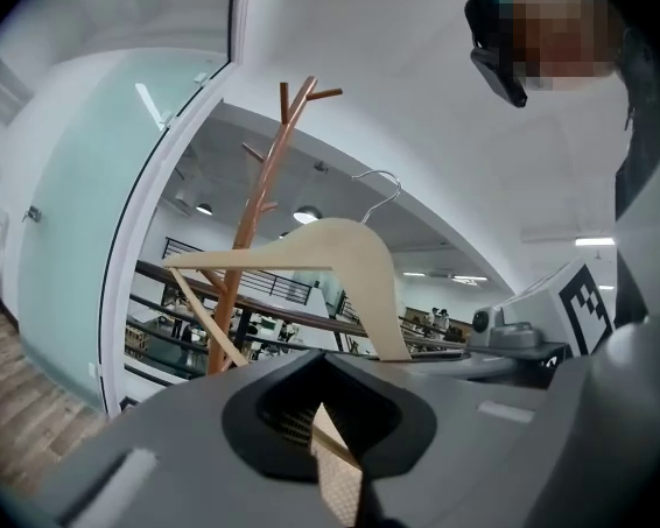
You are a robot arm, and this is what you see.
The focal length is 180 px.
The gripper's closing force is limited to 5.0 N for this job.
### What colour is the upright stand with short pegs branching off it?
It is reddish-brown.

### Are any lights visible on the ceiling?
Yes, there are lights on the ceiling.

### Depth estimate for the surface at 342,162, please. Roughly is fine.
4 ft

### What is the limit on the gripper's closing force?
5.0 N

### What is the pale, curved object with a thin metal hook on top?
A clothes hanger

